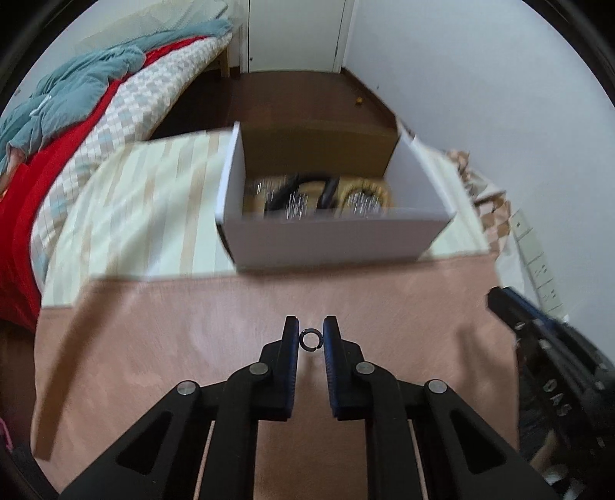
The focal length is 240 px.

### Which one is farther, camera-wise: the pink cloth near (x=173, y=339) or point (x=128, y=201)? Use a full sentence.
Of the pink cloth near (x=173, y=339) and point (x=128, y=201), the more distant from the viewpoint is point (x=128, y=201).

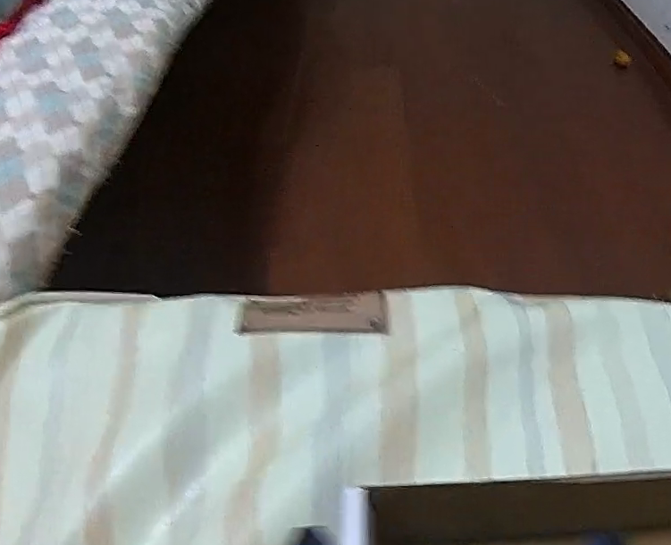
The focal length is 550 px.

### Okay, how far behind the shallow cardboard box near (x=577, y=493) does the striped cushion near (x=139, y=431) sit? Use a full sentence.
The front-to-back separation from the shallow cardboard box near (x=577, y=493) back to the striped cushion near (x=139, y=431) is 0.086m.

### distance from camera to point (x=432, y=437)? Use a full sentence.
The z-distance from the camera to point (x=432, y=437) is 0.221m.

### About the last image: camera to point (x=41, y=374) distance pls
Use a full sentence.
Point (x=41, y=374) lies at roughly 0.267m from the camera.

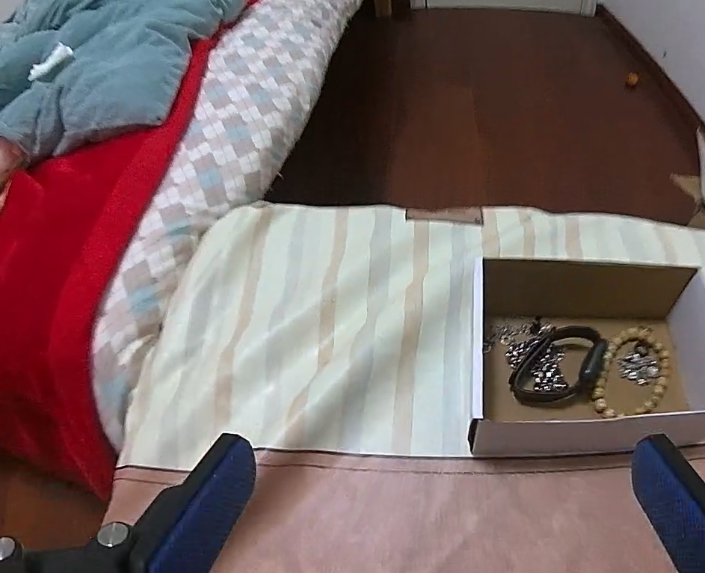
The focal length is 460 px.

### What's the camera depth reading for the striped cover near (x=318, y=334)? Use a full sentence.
The estimated depth of the striped cover near (x=318, y=334) from the camera is 0.365m.

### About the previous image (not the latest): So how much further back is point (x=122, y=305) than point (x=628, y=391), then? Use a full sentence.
Relative to the camera, point (x=122, y=305) is deeper than point (x=628, y=391) by 0.067m.

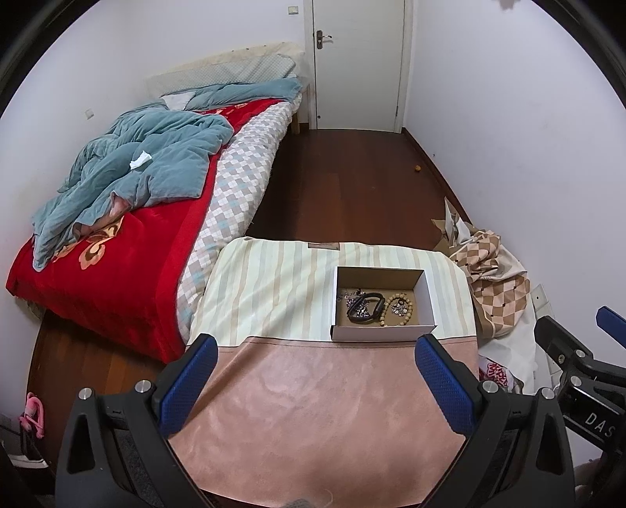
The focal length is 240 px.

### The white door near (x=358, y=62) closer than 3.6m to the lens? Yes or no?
yes

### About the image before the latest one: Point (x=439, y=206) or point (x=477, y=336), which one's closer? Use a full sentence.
Between point (x=477, y=336) and point (x=439, y=206), the one more in the foreground is point (x=477, y=336).

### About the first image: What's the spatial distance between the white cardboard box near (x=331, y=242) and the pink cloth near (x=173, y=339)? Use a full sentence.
Measured in 3D, the distance from the white cardboard box near (x=331, y=242) to the pink cloth near (x=173, y=339) is 0.149m.

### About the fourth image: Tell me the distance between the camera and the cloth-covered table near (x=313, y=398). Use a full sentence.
From where the picture was taken, the cloth-covered table near (x=313, y=398) is about 0.357m away.

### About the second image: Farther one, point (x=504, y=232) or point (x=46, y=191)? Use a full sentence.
Between point (x=46, y=191) and point (x=504, y=232), the one that lies farther from the camera is point (x=504, y=232).

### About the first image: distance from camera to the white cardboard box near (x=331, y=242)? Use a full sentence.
The white cardboard box near (x=331, y=242) sits 0.176m from the camera.

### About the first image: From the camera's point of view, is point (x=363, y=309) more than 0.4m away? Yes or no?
no

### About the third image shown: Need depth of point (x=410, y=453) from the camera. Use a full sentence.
The z-distance from the camera to point (x=410, y=453) is 0.300m.

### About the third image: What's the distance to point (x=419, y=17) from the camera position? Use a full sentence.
As far as I can tell, point (x=419, y=17) is 1.861m from the camera.

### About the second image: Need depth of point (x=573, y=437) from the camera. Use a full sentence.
In camera coordinates, point (x=573, y=437) has a depth of 0.218m.

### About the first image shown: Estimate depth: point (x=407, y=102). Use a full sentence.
Seen from the camera, point (x=407, y=102) lies at a depth of 1.021m.

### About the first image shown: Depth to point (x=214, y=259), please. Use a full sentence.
The camera is separated from point (x=214, y=259) by 0.200m.

